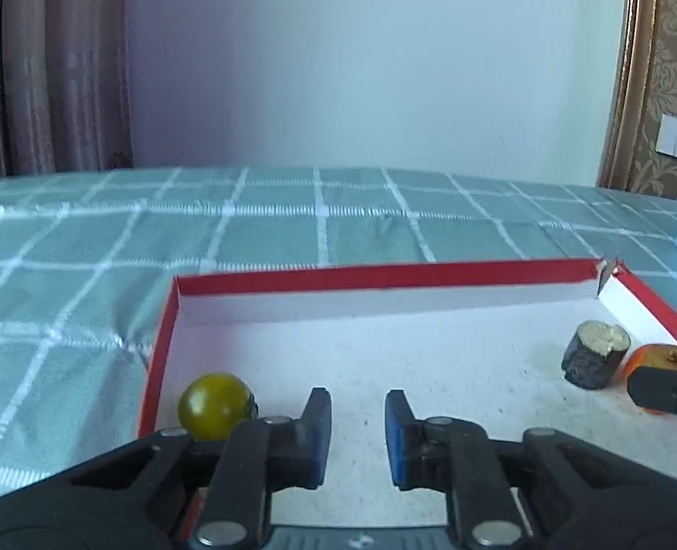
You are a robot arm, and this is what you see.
Question: What's the camera depth reading for the red tray at (374, 273)?
(A) 20.2 centimetres
(B) 29.1 centimetres
Answer: (B) 29.1 centimetres

Question: Is distance camera to the spot at (120, 389) smaller than 30 centimetres?
(A) Yes
(B) No
Answer: (A) Yes

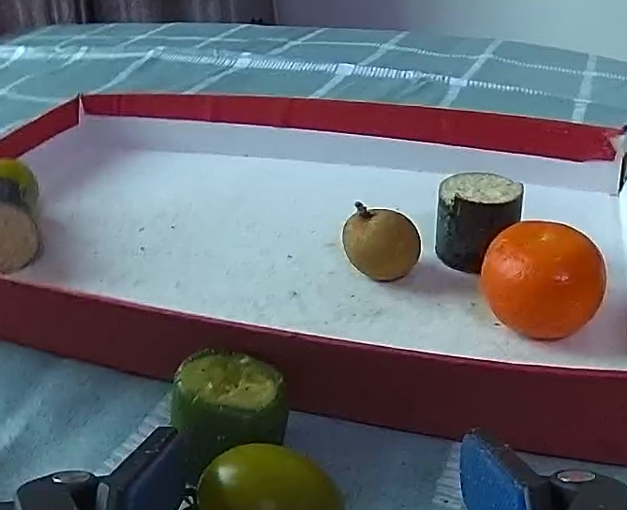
Question: What's the camera depth reading for the orange at (544, 278)?
(A) 46.9 centimetres
(B) 22.1 centimetres
(C) 211.3 centimetres
(D) 99.6 centimetres
Answer: (B) 22.1 centimetres

Question: Is distance camera to the red tray at (258, 347) smaller than 10 centimetres?
(A) No
(B) Yes
Answer: (A) No

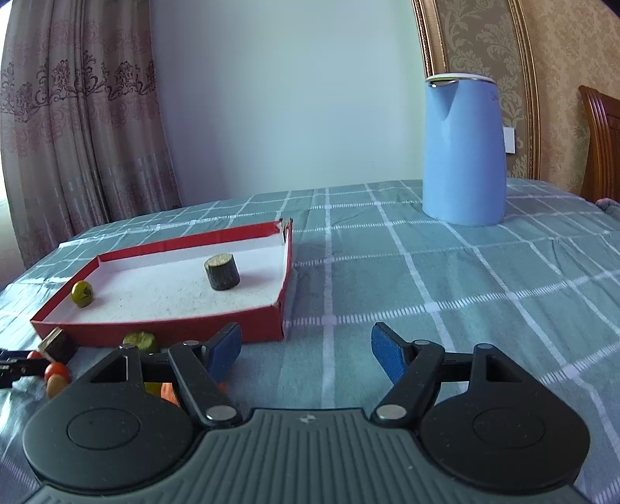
Question: What's the camera depth reading for the pale blue electric kettle at (463, 151)?
(A) 76.7 centimetres
(B) 34.9 centimetres
Answer: (B) 34.9 centimetres

Question: Is distance camera to the spot at (245, 62) smaller than 80 centimetres?
(A) No
(B) Yes
Answer: (A) No

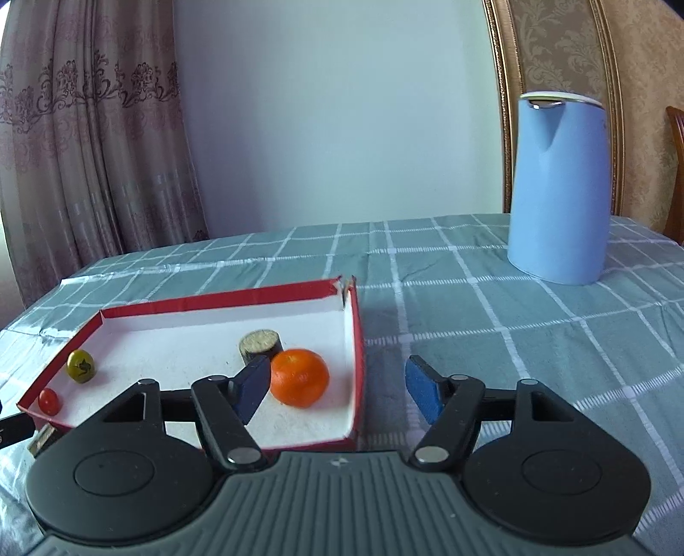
Question: What's the camera depth reading for the shallow red cardboard box at (358, 342)?
(A) 36.4 centimetres
(B) 22.5 centimetres
Answer: (B) 22.5 centimetres

Question: Is distance camera to the glossy round orange at (300, 377) smaller than 10 centimetres?
(A) Yes
(B) No
Answer: (B) No

